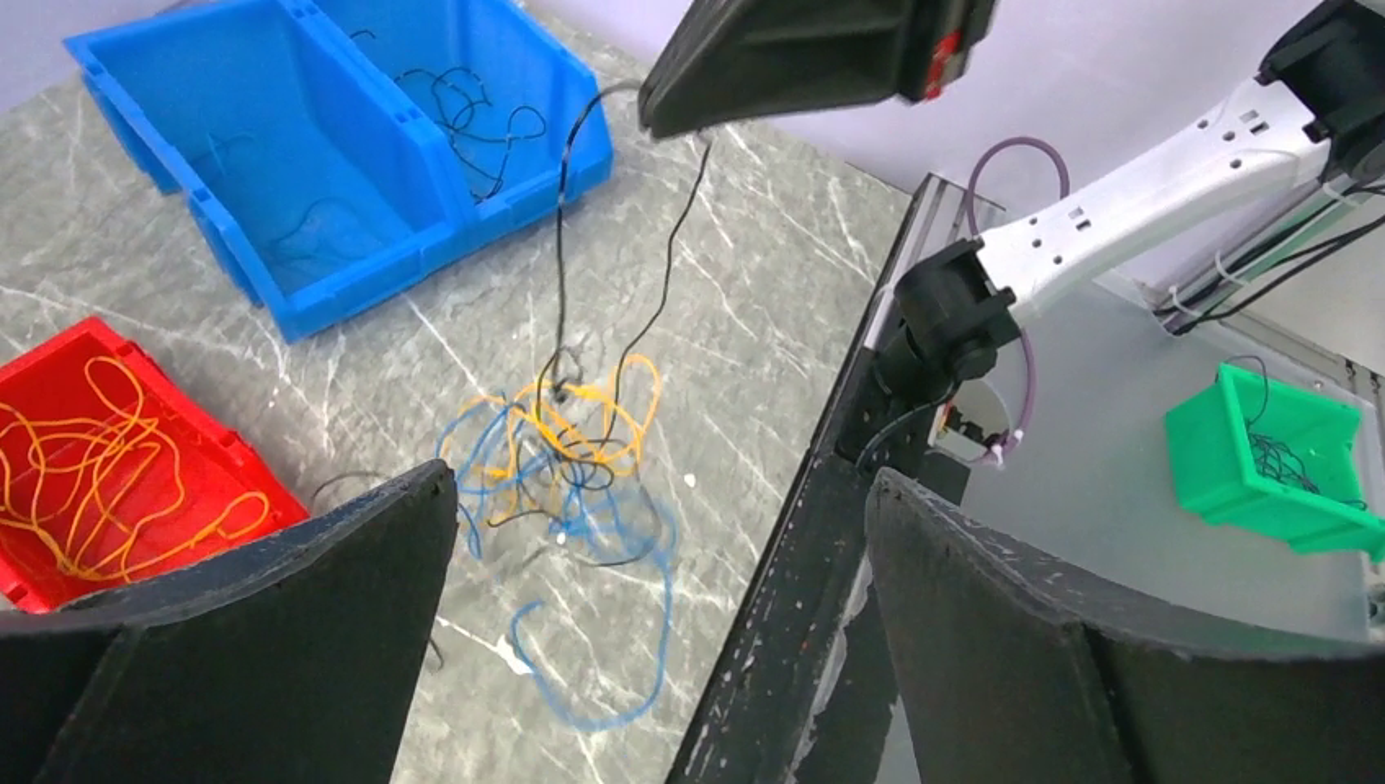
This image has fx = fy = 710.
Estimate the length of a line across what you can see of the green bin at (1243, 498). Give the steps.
Physical span ≈ 13.5 cm
Opposite edges: (1260, 532), (1305, 391)
Apparent span = √((1305 − 1260)² + (532 − 391)²) = 148 px
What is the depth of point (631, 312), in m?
0.604
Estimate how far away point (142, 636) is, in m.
0.063
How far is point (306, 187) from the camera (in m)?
0.592
